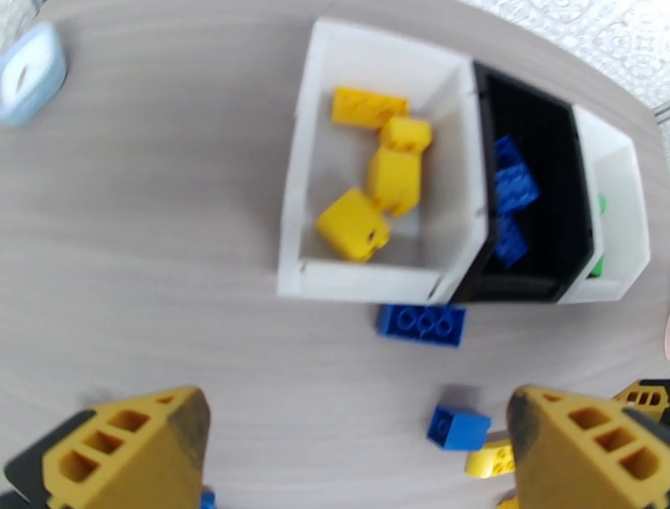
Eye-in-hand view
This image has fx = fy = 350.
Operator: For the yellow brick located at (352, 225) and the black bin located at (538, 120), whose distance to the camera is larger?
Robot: the black bin
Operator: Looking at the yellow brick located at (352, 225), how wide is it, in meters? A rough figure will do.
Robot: 0.04 meters
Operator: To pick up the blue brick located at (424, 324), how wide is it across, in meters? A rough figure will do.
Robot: 0.03 meters
